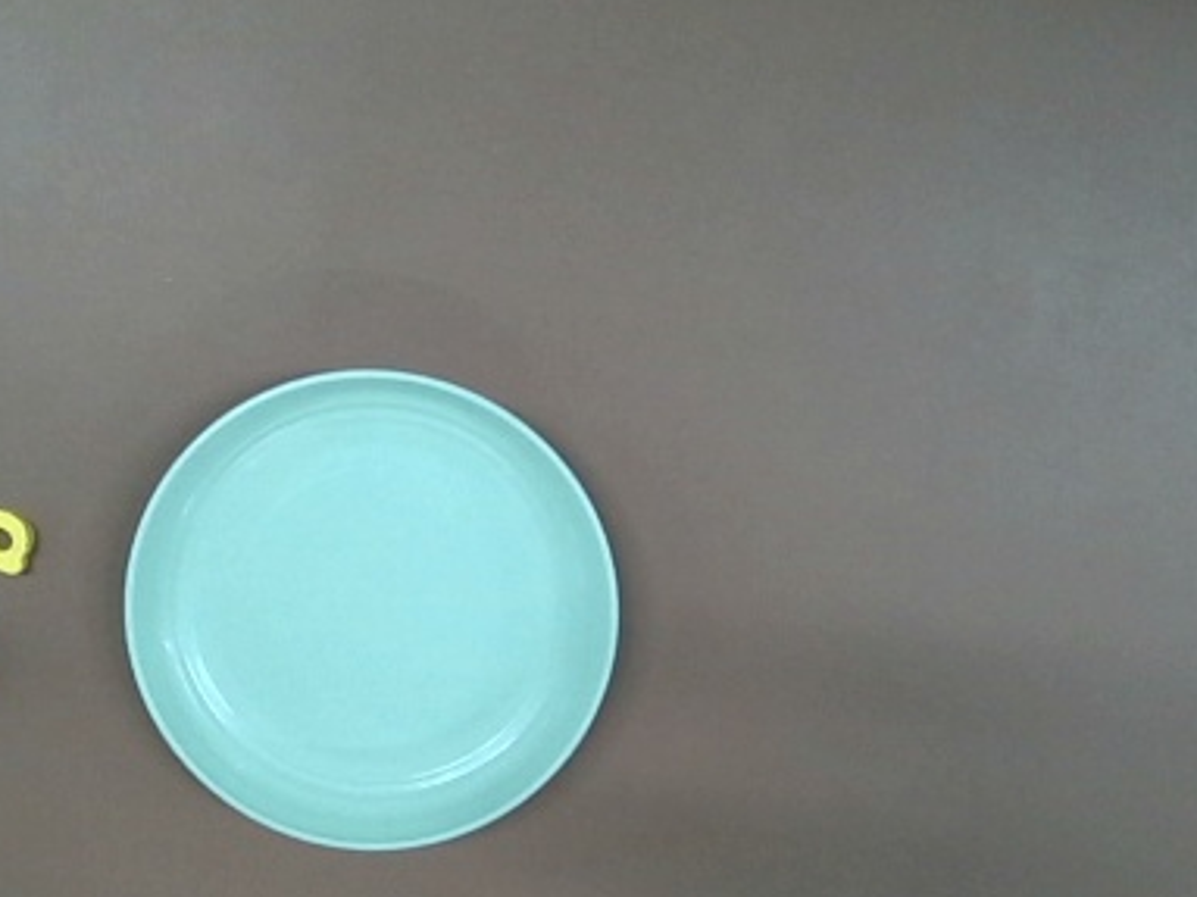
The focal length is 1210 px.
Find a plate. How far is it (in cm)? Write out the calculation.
Location: (370, 592)
Edges: (126, 611), (617, 611)
Size in the image = 617 - 126 = 491 px
Real size ≈ 19.7 cm
Depth = focal length · real size / size in the image = 1210 · 19.7 / 491 = 48.5 cm
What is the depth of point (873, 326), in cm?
48.1
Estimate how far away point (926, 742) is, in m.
0.514
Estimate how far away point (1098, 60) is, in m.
0.459
